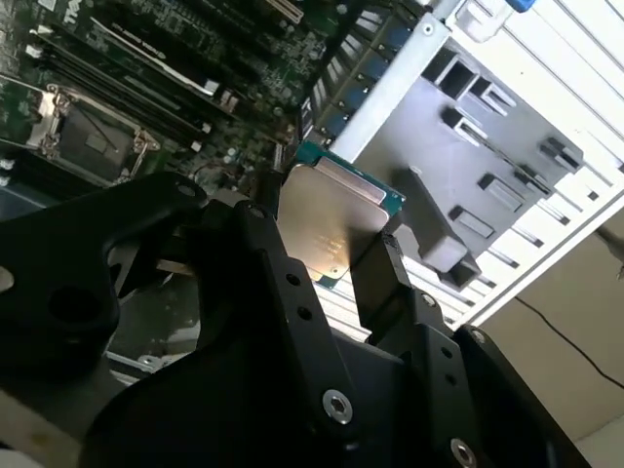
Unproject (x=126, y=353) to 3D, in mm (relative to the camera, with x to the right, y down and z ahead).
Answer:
(-155, 101, 321)

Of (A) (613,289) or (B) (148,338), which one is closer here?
(B) (148,338)

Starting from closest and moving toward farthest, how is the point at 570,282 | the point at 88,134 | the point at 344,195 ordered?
the point at 344,195, the point at 88,134, the point at 570,282

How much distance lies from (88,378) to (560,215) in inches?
20.77

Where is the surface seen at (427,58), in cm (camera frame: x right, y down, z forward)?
(6.0, -9.0, 19.7)

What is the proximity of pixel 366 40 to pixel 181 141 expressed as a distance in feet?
0.66

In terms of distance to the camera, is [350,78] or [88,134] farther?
[88,134]

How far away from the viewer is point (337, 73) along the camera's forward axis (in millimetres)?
278

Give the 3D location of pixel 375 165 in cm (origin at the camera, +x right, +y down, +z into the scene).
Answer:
(6.9, -7.3, 41.0)

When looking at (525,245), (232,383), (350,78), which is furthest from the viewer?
(525,245)

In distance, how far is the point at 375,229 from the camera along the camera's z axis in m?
0.15

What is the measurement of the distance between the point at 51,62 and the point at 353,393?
388 millimetres

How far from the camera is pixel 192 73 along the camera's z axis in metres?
0.27

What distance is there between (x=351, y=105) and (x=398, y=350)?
0.18 m

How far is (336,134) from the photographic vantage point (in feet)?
0.81

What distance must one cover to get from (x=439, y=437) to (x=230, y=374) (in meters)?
0.04

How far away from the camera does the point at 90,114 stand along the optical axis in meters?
0.35

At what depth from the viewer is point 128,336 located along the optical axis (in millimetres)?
337

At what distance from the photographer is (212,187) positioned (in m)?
0.40

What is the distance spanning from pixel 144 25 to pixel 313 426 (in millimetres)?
356

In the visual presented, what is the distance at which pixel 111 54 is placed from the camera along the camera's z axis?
327 mm

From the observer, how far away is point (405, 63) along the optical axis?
0.650 ft

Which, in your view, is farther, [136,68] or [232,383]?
[136,68]
